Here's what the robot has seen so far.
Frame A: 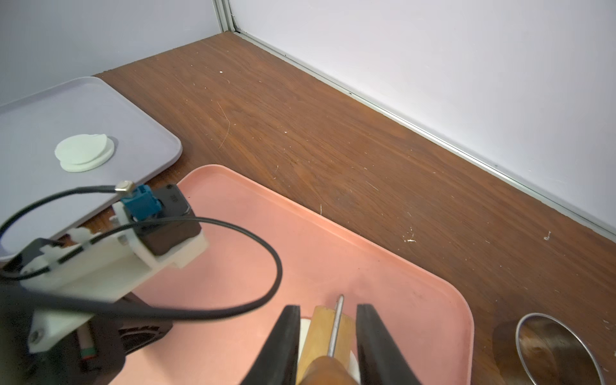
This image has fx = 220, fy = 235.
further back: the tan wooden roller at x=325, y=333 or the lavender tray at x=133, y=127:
The lavender tray
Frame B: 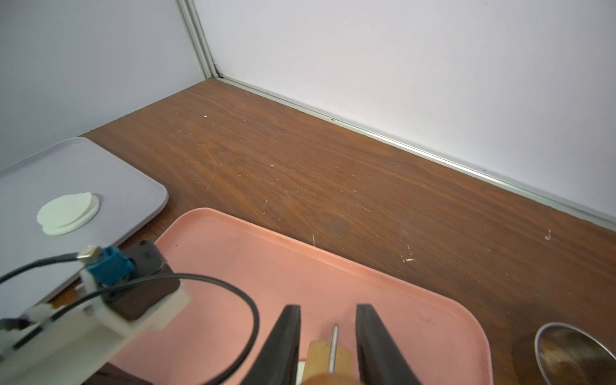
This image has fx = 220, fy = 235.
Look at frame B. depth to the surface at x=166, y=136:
0.452 meters
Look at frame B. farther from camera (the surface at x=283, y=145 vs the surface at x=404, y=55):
The surface at x=283, y=145
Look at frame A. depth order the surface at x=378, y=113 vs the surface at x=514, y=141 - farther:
The surface at x=378, y=113
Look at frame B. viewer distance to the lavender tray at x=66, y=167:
0.378 meters
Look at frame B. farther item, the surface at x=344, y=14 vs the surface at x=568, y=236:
The surface at x=344, y=14
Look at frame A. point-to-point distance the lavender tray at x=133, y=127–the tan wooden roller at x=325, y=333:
0.446 meters
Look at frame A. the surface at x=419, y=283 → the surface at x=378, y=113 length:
0.306 meters
